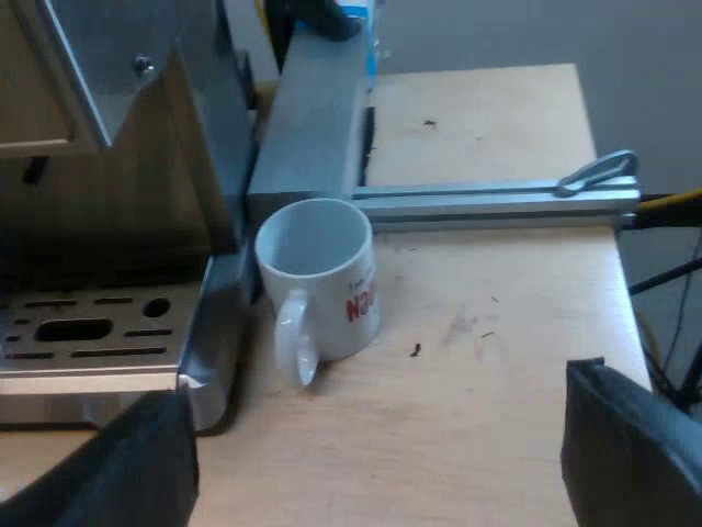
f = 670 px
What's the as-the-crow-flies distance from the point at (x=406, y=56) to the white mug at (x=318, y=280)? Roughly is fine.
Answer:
104 centimeters
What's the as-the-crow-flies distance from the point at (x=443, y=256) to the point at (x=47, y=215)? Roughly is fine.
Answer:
31 centimeters
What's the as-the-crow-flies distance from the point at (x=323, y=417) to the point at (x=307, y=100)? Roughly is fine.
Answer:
29 centimeters
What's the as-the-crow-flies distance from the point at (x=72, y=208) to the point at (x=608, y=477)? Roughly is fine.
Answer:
48 centimeters
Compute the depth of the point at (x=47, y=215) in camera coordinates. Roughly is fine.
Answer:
51 centimeters
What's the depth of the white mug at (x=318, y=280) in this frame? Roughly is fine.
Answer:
44 centimeters
